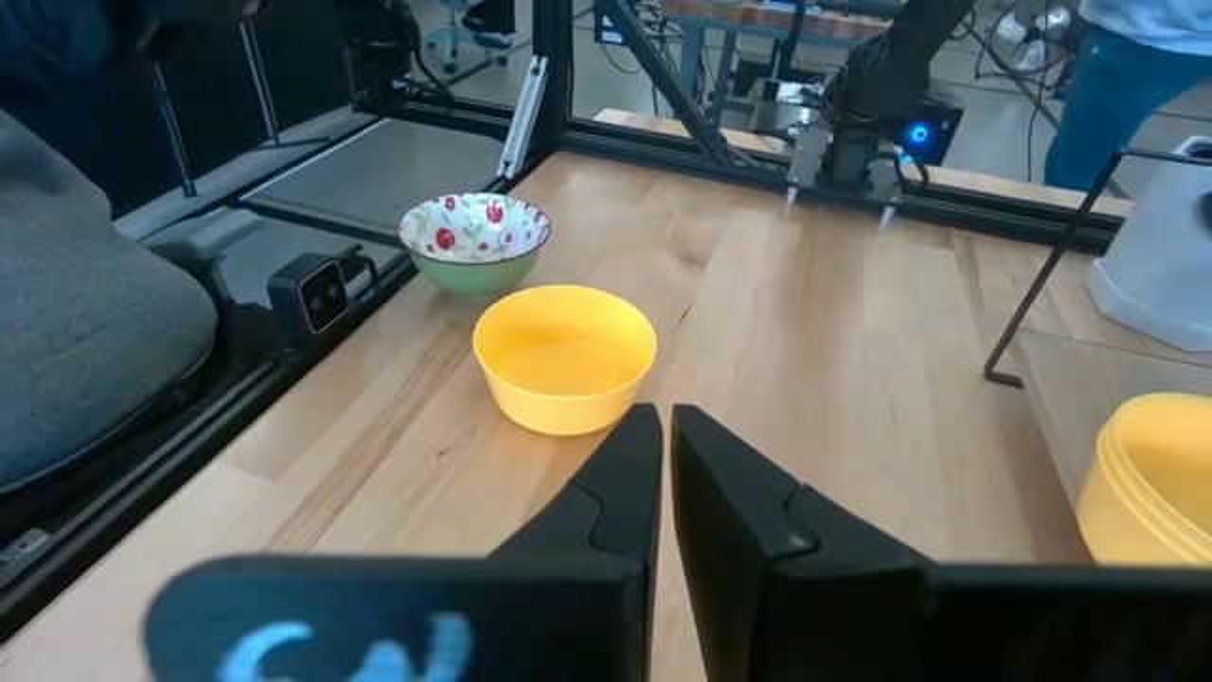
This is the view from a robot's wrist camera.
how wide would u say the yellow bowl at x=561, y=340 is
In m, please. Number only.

0.102

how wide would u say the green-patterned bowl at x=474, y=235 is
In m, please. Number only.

0.095

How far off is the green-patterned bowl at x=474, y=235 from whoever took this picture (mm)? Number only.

443

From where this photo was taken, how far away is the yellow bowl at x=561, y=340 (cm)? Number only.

39.8

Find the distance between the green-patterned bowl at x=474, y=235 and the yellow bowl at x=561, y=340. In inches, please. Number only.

4.3

